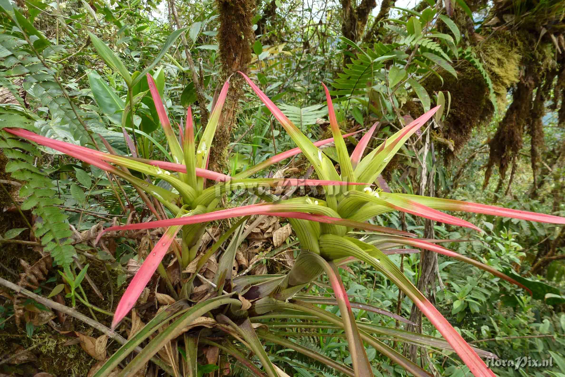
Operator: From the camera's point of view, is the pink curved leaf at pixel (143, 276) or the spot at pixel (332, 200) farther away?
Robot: The spot at pixel (332, 200).
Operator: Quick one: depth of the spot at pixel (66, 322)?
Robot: 715 mm.
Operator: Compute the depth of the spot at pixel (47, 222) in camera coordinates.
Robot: 662 mm.
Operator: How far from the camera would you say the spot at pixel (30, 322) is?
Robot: 697 mm.
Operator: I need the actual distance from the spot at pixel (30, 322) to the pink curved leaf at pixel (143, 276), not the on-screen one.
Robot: 410 mm.
